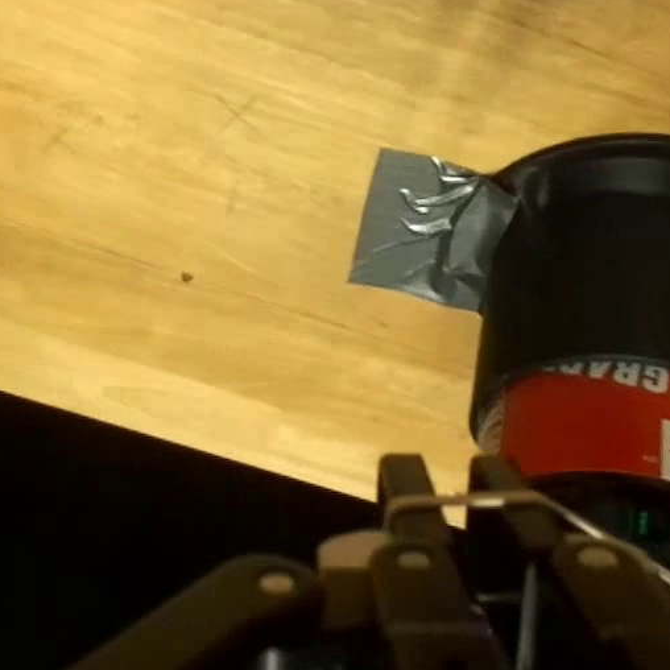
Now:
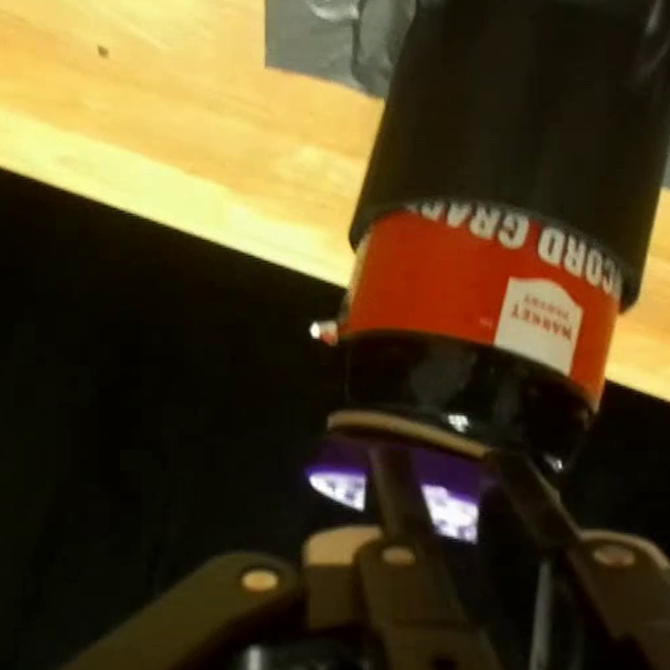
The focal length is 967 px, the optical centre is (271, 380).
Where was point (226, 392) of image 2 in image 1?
hidden
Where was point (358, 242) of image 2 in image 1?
[485, 411]
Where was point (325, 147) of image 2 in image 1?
[390, 357]
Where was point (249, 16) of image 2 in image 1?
[343, 234]
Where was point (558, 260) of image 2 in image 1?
out of view
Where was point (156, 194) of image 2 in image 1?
[202, 420]
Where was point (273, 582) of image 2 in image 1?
on the gripper
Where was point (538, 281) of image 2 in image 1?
out of view
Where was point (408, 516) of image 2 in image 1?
on the gripper
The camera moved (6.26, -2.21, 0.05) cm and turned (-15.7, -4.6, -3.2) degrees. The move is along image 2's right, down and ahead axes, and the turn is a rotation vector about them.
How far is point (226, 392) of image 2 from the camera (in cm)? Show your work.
Same point in image 1: hidden, so can't triangulate
Depth by eye: about 73.3 cm
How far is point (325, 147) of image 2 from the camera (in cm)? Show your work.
Same point in image 1: (390, 357)
Lens distortion: small
With the camera's turn undone = (390, 357) rotated by (15.7, 4.6, 3.2) degrees = (486, 91)
Parallax in x = 486 - 325 = 161 px
Pixels from centre = 486 - 271 = 215 px
Depth = (focal length * move right - pixels from centre * move ahead) / parallax = (967 * 6.26 - 215 * 0.05) / 161 = (6053.42 - 10.75) / 161 = 6042.67 / 161 = 37.5 cm
